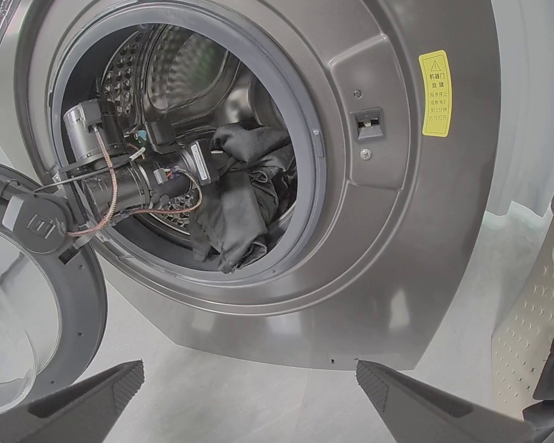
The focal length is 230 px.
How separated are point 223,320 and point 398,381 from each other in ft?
1.146

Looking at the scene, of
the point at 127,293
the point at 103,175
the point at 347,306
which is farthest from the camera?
the point at 127,293

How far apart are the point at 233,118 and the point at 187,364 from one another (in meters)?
0.582

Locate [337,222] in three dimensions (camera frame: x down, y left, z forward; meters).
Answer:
(0.000, -0.055, 0.208)

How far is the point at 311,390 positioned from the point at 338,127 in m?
0.463

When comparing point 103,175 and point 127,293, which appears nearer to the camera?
point 103,175

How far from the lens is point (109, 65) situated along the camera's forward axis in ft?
0.665

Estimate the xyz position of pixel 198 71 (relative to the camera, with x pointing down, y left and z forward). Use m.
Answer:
(-0.306, 0.147, 0.403)

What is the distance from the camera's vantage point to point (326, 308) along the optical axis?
0.926 ft

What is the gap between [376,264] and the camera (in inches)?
8.65

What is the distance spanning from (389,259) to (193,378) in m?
0.509

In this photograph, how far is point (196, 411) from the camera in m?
0.375

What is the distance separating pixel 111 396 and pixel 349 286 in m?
0.238

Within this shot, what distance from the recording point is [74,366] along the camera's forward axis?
0.868 ft

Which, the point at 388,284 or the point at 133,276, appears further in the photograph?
the point at 133,276

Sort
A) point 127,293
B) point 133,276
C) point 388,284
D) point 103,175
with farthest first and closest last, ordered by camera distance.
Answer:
point 127,293 → point 133,276 → point 388,284 → point 103,175

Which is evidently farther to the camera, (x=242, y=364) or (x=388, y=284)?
(x=242, y=364)

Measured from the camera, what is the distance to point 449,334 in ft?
1.276

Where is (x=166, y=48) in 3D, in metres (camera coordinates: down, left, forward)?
(-0.373, 0.215, 0.387)

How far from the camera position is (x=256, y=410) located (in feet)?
1.208

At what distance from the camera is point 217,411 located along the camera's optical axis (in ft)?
1.220

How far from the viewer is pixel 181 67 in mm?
410

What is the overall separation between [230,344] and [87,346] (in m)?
0.281
